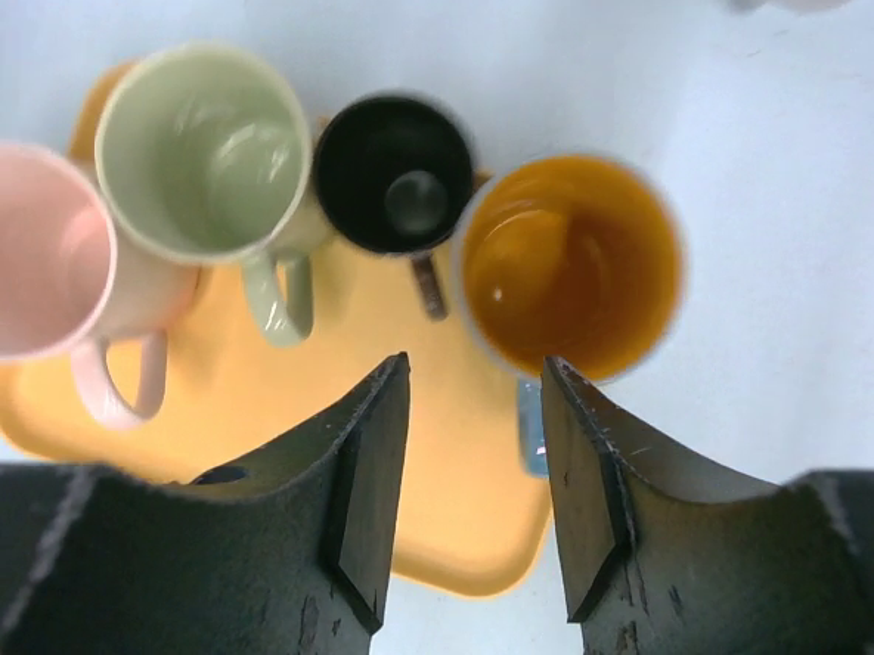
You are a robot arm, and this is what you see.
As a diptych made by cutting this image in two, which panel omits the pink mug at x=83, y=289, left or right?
right
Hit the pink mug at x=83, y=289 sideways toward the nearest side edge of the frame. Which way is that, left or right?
left
